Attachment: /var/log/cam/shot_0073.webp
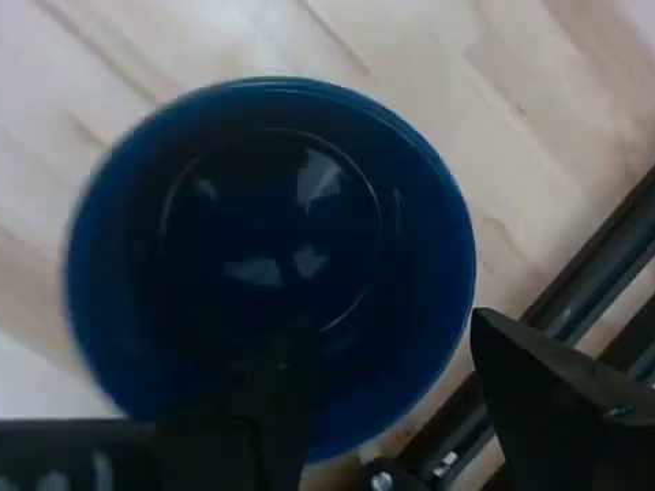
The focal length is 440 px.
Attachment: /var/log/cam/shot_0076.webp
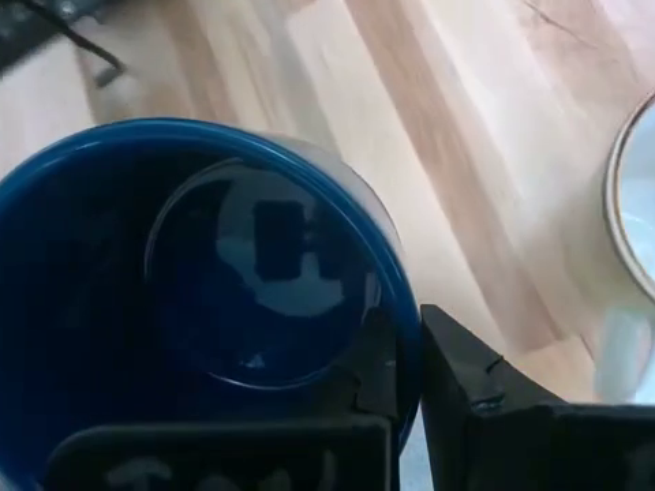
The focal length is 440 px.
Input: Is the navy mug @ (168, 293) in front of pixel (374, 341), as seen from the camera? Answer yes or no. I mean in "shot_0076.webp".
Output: no
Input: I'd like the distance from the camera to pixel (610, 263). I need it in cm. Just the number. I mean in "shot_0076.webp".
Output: 23.2
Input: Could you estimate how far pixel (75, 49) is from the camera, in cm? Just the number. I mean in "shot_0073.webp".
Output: 17.5
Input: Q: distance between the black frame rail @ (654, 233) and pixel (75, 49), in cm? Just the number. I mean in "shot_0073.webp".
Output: 26.4
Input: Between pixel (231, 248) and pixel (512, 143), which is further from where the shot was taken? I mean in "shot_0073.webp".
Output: pixel (512, 143)
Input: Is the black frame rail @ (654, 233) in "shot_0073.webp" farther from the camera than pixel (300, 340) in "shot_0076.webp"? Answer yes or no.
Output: yes
